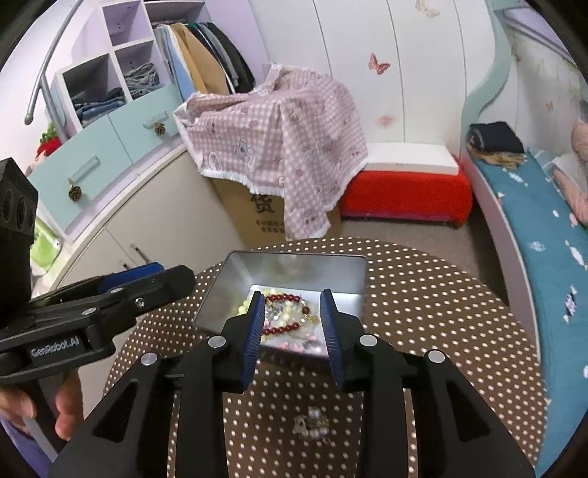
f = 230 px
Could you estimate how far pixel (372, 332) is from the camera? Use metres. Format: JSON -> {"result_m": 0.205}
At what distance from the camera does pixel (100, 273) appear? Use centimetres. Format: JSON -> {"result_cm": 52.0}
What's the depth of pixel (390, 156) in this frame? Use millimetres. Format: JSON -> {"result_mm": 1069}
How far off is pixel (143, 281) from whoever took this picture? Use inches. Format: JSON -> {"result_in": 3.9}
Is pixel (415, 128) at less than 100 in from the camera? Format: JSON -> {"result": true}
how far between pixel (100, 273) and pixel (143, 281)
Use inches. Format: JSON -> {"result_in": 26.2}
